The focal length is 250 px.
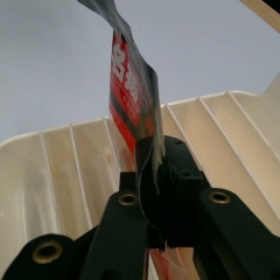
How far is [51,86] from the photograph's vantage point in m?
0.29

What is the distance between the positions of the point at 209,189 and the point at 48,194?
0.17 metres

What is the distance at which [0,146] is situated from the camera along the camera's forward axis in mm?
174

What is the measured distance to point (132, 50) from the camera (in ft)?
0.32

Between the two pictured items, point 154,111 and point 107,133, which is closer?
point 154,111

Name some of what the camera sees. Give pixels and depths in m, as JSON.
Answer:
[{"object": "packet", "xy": [134, 93], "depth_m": 0.107}]

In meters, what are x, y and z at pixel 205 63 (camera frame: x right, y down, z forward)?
(0.086, -0.100, 0.333)

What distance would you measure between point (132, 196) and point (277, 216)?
0.385 ft

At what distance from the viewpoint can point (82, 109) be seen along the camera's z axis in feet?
0.89

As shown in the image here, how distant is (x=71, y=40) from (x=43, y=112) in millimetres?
134

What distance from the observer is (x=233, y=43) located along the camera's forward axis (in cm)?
36.3

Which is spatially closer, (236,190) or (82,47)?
(236,190)

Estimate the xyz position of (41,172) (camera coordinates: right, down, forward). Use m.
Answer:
(-0.083, 0.027, 0.211)

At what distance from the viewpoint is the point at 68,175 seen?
219mm

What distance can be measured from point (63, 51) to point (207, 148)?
0.23 meters

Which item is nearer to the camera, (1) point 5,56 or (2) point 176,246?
(2) point 176,246

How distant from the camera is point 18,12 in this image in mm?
378

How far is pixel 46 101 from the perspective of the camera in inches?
10.84
